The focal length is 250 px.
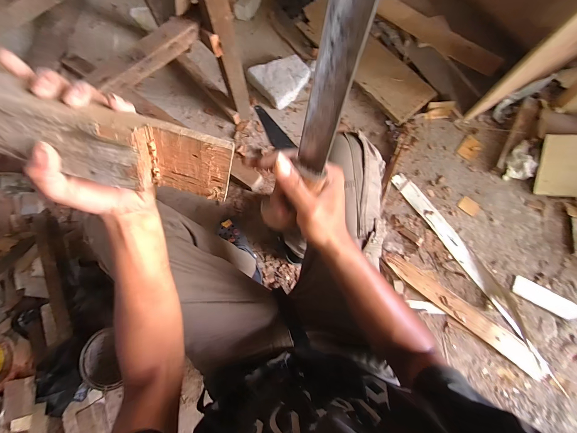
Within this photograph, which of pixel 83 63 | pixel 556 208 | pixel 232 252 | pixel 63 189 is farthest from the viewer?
pixel 83 63

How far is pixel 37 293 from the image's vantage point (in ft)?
2.765

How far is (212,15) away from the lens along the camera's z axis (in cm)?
60.1

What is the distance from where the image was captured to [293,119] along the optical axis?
100.3cm

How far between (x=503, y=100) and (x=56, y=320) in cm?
168.0

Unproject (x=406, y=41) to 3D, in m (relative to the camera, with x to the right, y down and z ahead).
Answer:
(0.467, -0.693, 1.009)

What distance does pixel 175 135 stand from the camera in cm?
21.8

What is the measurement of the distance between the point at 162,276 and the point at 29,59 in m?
1.403

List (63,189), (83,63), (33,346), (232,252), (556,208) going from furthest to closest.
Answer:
1. (83,63)
2. (556,208)
3. (33,346)
4. (232,252)
5. (63,189)

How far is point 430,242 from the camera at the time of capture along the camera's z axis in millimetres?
881

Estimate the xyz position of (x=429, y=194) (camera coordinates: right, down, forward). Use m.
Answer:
(0.512, -0.081, 0.927)

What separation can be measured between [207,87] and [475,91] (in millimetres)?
996

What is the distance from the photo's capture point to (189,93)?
1.034m

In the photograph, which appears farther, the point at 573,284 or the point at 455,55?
the point at 455,55

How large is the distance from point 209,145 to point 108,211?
0.146m

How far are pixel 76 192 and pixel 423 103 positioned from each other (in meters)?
1.074

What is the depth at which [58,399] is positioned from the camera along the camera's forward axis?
64.1cm

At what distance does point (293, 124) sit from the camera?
39.32 inches

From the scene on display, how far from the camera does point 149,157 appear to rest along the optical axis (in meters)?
0.227

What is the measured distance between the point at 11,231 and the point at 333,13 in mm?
1203

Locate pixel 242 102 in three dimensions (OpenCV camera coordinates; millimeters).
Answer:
(-162, -401, 894)

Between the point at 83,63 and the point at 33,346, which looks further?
the point at 83,63

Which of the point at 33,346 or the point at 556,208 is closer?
the point at 33,346
